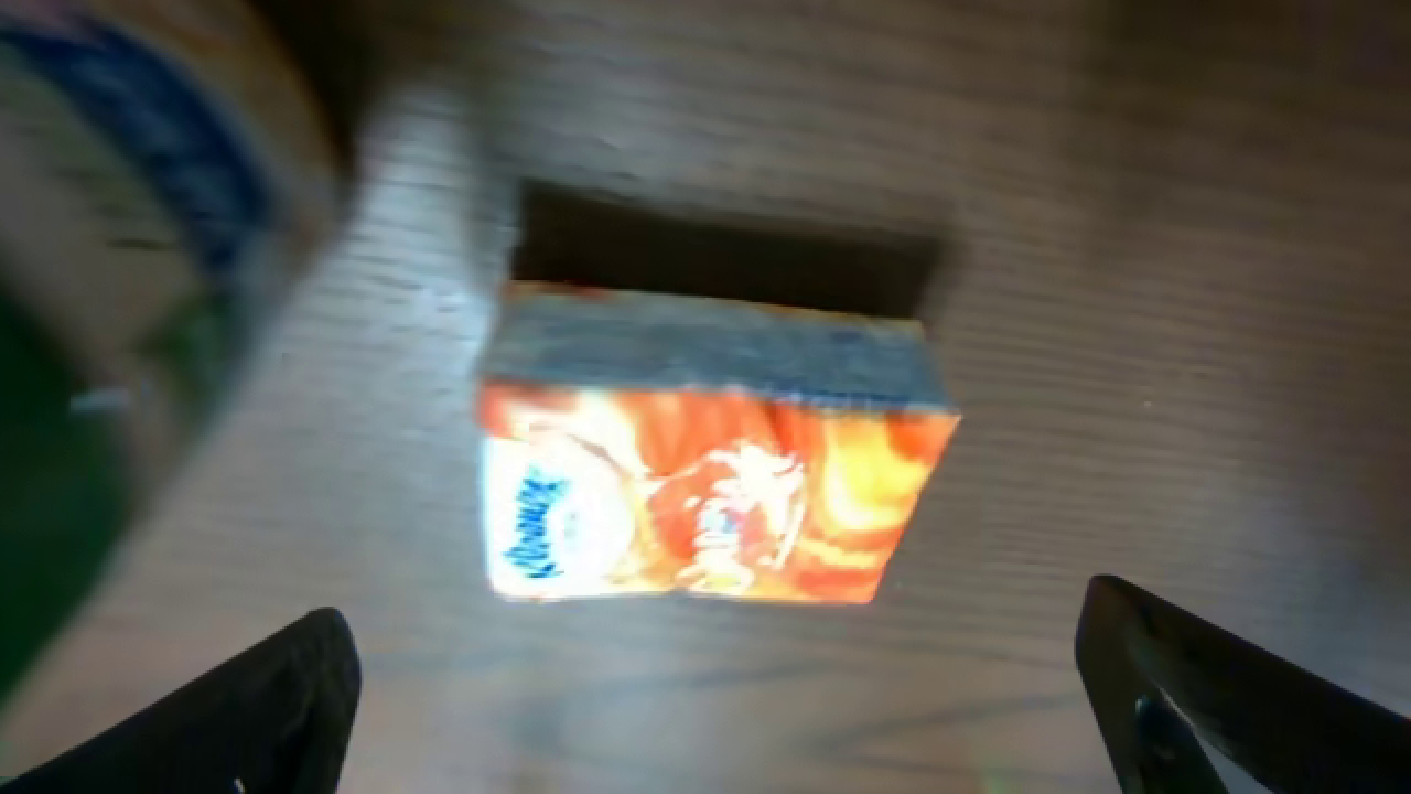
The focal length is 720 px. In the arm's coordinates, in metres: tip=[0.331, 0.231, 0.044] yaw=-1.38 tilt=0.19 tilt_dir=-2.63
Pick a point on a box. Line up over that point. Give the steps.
Box: pixel (717, 475)
Where the gripper would land: (690, 525)
Offset right in the image ~ 0.004 m
Offset up in the image ~ 0.009 m
Image right, in the arm's axes = (cos(yaw), sin(yaw)) = (cos(-1.38), sin(-1.38)) = (0.190, -0.982)
Image up, in the arm's axes = (-sin(yaw), cos(yaw)) = (0.982, 0.190)
Move = offset right * image right + offset up * image up = 0.004 * (0.190, -0.982) + 0.009 * (0.982, 0.190) = (0.010, -0.002) m
Goal = tip + move = (0.331, 0.231) + (0.010, -0.002) = (0.341, 0.229) m
Distance to move = sqrt(0.010**2 + (-0.002)**2) = 0.010 m
Lined up before the move (within 0.02 m)? 0.010 < 0.02, so yes
